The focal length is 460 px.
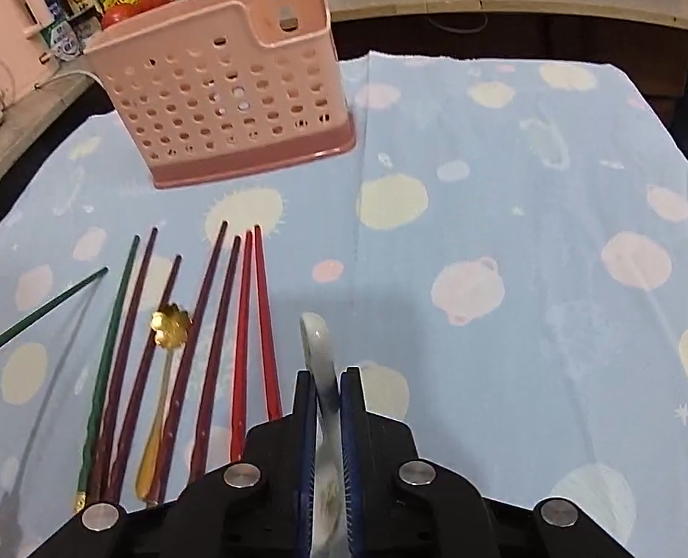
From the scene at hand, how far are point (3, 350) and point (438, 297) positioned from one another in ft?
1.09

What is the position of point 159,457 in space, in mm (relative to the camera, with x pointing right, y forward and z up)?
(-97, 216, -95)

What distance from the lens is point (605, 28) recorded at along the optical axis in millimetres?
558

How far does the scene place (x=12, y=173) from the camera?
1.567 ft

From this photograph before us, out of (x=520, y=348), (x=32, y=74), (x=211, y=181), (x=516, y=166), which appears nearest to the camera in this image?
(x=520, y=348)

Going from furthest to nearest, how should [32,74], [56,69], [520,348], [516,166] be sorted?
1. [56,69]
2. [32,74]
3. [516,166]
4. [520,348]

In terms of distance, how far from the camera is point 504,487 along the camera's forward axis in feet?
0.60

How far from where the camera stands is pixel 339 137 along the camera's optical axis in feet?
1.17

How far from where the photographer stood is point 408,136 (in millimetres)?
360

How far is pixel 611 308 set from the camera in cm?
22.6

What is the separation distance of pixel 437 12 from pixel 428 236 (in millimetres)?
482

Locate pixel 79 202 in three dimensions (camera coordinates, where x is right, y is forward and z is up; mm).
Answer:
(-261, 394, 75)

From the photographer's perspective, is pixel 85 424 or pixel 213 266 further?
pixel 213 266

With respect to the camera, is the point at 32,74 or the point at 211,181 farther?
the point at 32,74

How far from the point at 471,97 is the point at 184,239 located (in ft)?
0.92

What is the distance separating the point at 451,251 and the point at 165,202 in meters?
0.24

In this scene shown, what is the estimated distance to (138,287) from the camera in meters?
0.30

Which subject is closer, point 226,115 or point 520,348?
point 520,348

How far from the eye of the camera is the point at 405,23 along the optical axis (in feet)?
2.00

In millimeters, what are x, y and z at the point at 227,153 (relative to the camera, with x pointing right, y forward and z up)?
(-95, 358, 103)

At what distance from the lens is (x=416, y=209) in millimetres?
304

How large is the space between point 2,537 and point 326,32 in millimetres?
406

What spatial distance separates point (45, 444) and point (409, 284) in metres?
0.25
